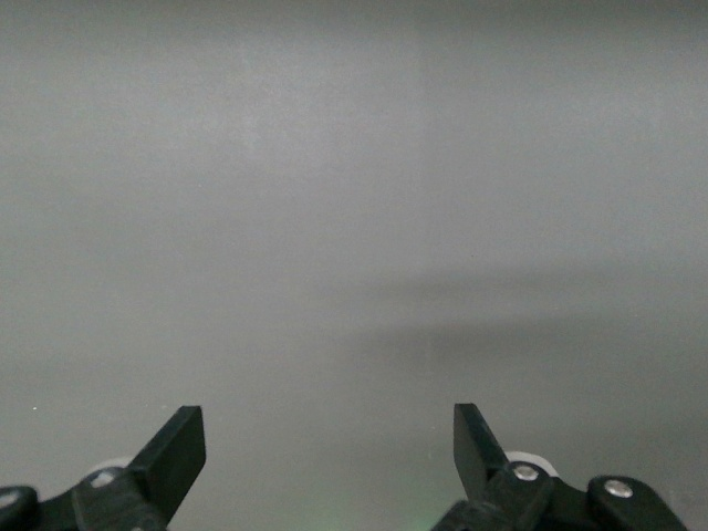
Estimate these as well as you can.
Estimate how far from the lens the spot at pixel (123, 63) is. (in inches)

Approximately 20.4 inches.

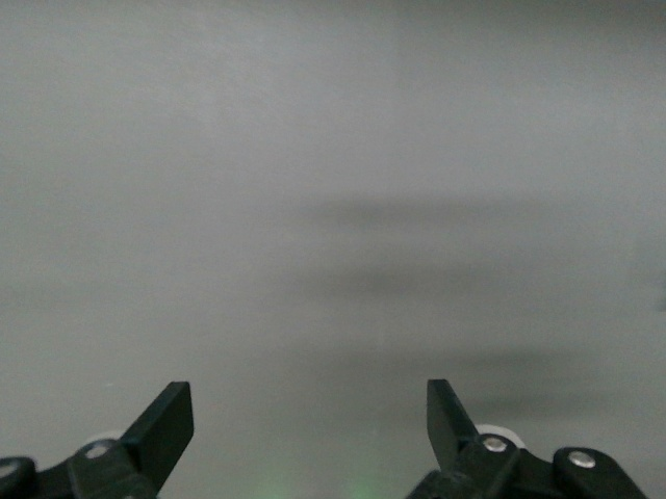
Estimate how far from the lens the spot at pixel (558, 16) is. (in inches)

Approximately 17.7 inches.

